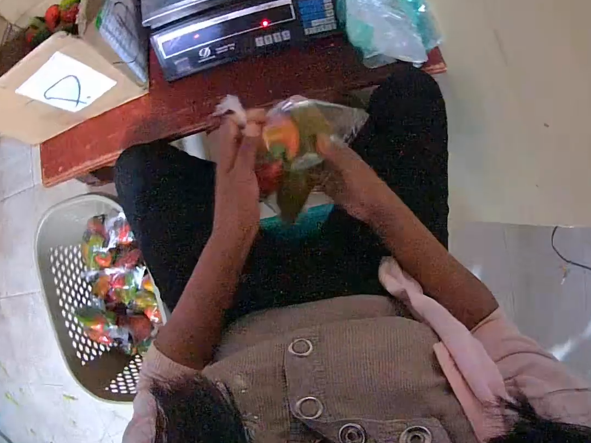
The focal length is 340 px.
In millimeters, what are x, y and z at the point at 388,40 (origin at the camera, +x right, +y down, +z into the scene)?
(168, -318, 518)

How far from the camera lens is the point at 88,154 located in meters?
0.575

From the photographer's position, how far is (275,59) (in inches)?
21.08

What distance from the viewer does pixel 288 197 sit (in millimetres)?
400

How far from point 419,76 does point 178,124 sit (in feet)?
1.397

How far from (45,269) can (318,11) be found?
0.791m

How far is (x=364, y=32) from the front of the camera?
0.512 metres

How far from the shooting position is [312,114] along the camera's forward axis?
36.9 centimetres

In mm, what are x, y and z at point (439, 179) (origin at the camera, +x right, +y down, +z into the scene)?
(224, -62, 488)

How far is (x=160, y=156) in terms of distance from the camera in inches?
21.42

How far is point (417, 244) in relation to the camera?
382 millimetres

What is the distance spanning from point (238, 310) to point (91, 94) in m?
0.434

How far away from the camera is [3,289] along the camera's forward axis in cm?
102.3

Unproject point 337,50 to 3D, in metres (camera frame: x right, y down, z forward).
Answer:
(0.075, -0.298, 0.530)

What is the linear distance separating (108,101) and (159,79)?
11.5cm

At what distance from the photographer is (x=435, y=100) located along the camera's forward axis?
487 mm
